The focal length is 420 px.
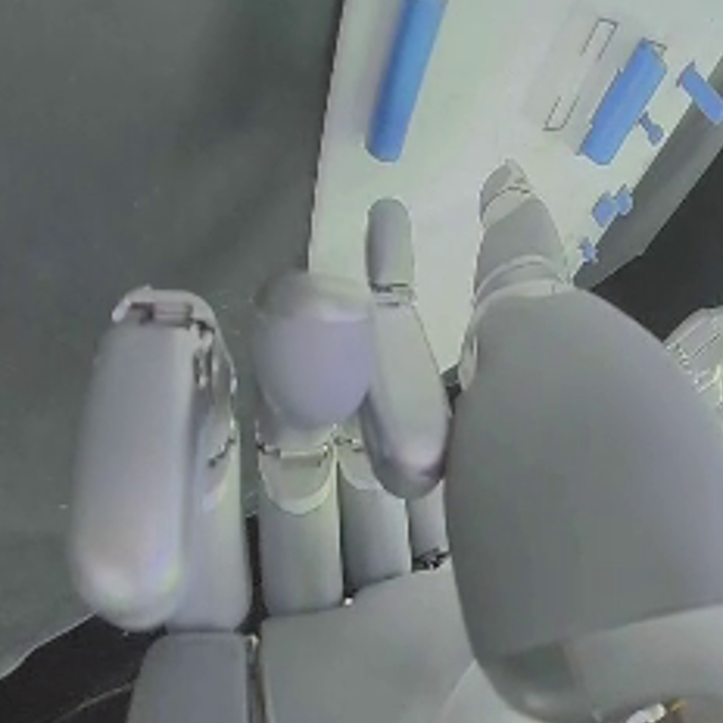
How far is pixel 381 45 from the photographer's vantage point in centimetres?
12.2

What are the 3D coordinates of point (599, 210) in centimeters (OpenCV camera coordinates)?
(20.6, -10.7, 31.6)

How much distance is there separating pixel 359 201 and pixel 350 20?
7.0 centimetres

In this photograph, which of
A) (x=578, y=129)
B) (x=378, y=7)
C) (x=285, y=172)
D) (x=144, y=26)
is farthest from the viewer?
(x=578, y=129)

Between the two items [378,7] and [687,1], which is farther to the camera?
[687,1]

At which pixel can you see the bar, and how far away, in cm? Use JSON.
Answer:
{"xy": [403, 70], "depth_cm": 11.3}

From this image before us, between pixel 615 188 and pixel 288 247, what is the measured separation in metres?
0.311

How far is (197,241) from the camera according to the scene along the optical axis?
146mm

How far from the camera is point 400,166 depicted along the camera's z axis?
0.172 meters

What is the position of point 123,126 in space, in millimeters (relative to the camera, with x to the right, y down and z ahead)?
(-68, -48, 101)

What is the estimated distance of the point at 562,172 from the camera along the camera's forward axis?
250mm

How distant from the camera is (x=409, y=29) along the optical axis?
0.343ft

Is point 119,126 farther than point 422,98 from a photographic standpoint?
No

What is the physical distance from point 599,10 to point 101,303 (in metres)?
0.234

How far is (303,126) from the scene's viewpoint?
136 millimetres

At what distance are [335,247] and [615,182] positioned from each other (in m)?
0.277

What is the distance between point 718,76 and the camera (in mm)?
276

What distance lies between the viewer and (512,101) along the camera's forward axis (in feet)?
0.567
